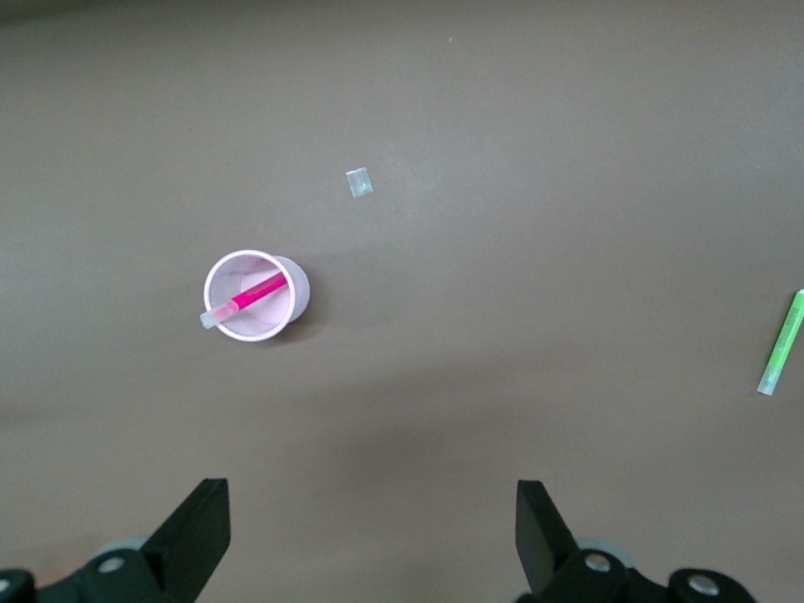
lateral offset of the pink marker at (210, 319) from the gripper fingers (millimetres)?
The lateral offset of the pink marker at (210, 319) from the gripper fingertips is 182 mm to the left.
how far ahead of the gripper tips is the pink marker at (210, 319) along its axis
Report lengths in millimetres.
Only counting the approach direction, the pink marker at (210, 319) is forward of the fingertip plane by 314 mm.
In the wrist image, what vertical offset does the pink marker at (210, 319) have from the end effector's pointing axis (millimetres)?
In the gripper frame, the pink marker at (210, 319)'s up/down displacement from the approach line is 22 mm up.
